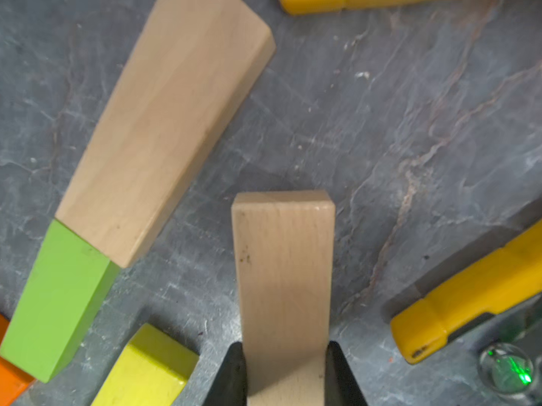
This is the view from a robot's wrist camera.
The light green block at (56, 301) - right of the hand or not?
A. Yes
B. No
B

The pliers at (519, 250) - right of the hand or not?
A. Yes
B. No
A

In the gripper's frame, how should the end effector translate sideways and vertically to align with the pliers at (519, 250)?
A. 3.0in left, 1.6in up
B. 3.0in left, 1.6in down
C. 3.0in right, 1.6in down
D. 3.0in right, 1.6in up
D

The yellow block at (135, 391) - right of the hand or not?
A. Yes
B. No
B

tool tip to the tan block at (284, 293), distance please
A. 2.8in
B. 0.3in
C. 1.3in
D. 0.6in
C

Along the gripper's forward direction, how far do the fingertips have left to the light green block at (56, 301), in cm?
1.5cm.

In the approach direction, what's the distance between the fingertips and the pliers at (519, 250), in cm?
0.9cm.

